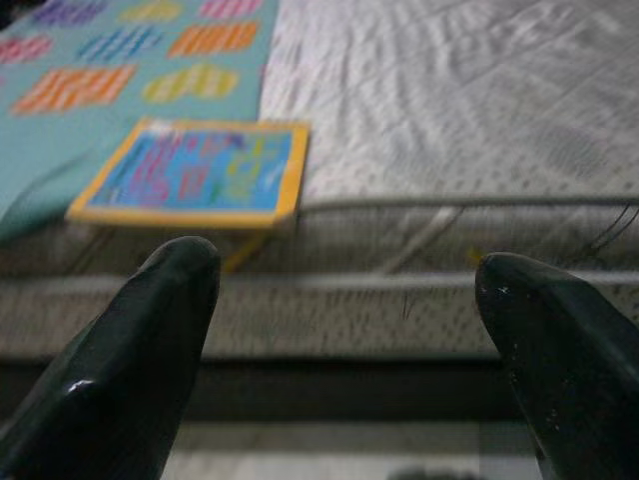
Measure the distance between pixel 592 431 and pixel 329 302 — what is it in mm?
328

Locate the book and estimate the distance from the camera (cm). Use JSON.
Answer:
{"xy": [195, 173], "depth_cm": 37.4}

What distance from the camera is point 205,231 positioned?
0.328 metres

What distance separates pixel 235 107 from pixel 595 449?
0.487 metres

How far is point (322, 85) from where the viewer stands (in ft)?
1.702

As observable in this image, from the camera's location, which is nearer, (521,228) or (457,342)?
(521,228)

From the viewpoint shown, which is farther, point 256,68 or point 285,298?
point 256,68

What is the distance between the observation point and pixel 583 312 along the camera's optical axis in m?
0.065

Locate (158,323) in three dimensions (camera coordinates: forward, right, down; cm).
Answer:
(6.5, -2.7, 1.3)

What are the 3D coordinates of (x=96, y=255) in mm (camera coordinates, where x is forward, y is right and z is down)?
(356, -201, 13)

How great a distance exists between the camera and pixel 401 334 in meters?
0.427

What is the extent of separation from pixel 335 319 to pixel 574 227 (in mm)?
229

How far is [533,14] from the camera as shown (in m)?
0.663

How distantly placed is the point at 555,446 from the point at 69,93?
0.651 m

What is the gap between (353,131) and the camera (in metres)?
0.436

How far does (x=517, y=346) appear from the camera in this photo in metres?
0.080

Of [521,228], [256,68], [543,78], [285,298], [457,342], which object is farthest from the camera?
[256,68]

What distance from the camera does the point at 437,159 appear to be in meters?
0.391
